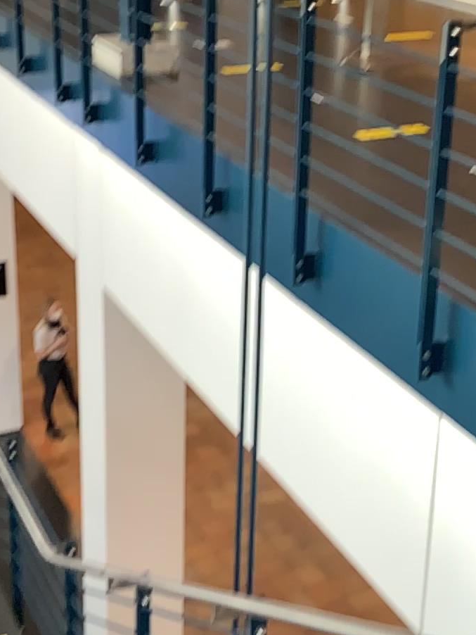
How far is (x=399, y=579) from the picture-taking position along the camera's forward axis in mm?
4303

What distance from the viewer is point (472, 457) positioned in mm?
3764

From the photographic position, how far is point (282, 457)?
16.5ft

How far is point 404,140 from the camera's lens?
15.7 feet

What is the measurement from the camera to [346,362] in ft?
14.6

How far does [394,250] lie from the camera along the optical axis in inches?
169

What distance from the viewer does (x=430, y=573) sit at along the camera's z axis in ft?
13.5

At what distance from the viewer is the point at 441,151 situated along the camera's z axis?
3381 millimetres

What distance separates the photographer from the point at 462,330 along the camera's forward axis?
369cm
